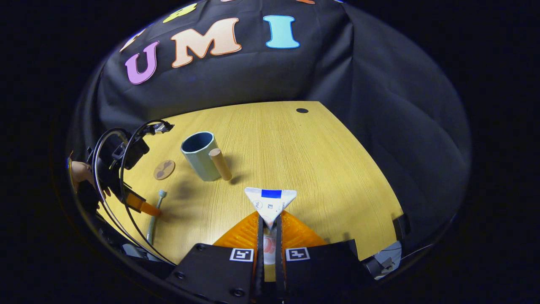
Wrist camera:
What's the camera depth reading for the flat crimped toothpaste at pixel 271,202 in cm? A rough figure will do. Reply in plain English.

Roughly 13 cm from the viewpoint.

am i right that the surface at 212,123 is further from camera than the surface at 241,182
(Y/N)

Y

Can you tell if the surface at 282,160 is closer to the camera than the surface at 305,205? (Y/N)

N

